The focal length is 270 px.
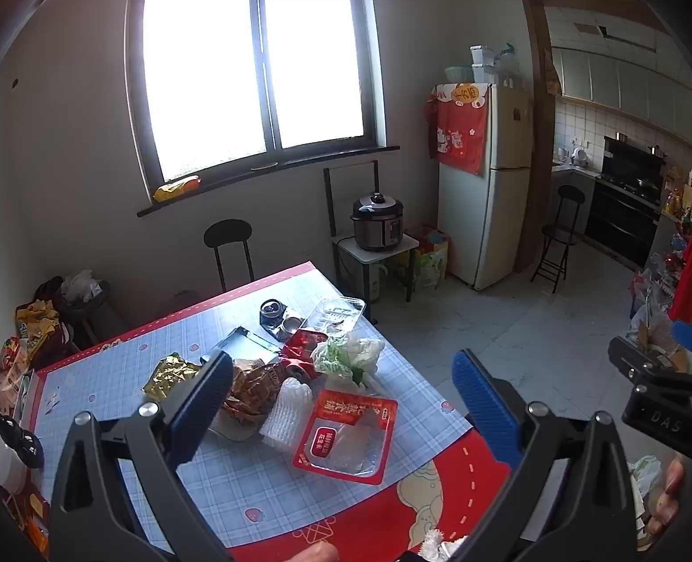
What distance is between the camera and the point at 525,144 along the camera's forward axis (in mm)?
1277

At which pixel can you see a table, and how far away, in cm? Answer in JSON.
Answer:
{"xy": [233, 318], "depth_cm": 64.9}

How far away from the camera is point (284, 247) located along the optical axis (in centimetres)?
157.3

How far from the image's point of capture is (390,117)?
1.482 metres

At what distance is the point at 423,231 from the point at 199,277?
61.09 inches

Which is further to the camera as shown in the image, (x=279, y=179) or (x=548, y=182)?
(x=548, y=182)

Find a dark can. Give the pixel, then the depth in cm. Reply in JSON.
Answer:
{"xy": [272, 313], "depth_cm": 61.4}

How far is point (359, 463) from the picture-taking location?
34.0 cm

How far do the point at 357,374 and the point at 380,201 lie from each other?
1117 millimetres

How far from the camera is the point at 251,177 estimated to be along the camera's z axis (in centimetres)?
127.3

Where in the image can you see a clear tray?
[337, 314]

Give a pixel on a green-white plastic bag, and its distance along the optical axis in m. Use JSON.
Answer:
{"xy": [346, 354], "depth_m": 0.425}

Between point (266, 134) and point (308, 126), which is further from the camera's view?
point (308, 126)

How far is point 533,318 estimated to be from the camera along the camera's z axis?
147.7 cm

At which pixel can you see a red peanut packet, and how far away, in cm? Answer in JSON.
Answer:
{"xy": [346, 436], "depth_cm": 35.3}

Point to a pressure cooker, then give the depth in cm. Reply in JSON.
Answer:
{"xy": [378, 222], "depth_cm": 134.3}

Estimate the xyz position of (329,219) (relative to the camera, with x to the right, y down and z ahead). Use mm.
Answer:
(-99, -377, 1628)

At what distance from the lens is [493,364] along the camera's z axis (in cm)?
125.1

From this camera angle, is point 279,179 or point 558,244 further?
point 558,244

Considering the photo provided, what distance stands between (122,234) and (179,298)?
19.58 inches

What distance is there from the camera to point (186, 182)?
1.108 metres

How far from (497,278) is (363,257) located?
110.7 cm

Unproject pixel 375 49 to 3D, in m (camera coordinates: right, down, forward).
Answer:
(0.185, -1.441, 1.228)
